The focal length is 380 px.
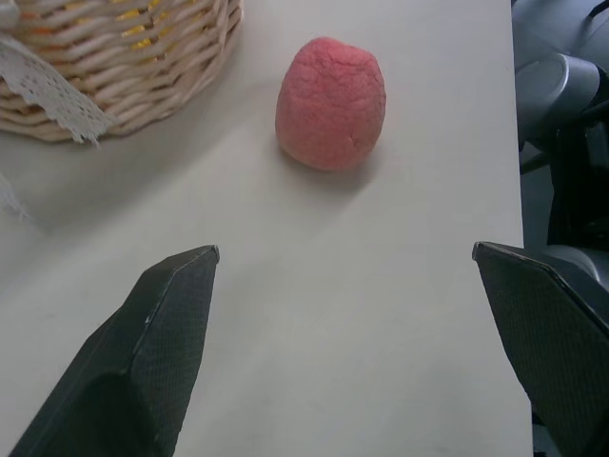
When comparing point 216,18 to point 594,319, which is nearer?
point 594,319

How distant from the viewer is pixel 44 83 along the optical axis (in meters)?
0.163

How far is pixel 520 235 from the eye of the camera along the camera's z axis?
21.0cm

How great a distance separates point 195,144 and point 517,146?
0.209 meters

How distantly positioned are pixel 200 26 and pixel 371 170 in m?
0.121

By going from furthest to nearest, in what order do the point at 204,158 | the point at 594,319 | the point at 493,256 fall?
the point at 204,158, the point at 493,256, the point at 594,319

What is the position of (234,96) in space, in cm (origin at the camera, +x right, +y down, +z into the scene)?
(-4.4, -8.5, 23.8)

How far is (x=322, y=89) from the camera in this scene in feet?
0.592

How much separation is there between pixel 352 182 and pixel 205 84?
10.4 centimetres

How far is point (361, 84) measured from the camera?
7.01 inches

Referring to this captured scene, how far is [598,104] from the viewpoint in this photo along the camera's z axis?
40.2 cm

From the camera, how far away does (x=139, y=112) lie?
20.8 cm

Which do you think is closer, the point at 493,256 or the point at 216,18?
the point at 493,256

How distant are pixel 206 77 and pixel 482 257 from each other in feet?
0.604

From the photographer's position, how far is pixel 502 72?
27.9 centimetres

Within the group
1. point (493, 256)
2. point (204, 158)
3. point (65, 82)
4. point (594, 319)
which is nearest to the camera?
point (594, 319)

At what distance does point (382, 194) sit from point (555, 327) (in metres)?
0.151

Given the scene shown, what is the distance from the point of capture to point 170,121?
9.06 inches

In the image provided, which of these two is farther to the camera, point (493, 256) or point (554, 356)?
point (493, 256)

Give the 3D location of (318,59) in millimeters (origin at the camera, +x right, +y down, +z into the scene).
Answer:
(7, -82, 180)

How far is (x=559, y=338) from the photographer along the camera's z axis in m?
0.069

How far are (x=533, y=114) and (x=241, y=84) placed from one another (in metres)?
0.369

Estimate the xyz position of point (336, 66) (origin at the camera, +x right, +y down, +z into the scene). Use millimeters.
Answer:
(15, -78, 177)
